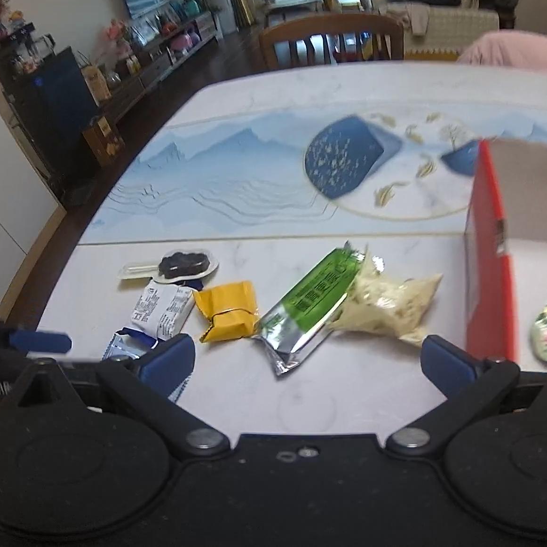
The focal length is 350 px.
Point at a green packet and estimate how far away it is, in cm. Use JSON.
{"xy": [291, 331], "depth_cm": 26.5}
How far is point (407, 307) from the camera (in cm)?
24.1
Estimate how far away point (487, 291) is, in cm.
20.3
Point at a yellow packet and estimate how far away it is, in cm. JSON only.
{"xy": [228, 305], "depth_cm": 28.9}
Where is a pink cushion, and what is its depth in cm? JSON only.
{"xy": [503, 49], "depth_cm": 67.8}
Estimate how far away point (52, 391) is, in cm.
6.4
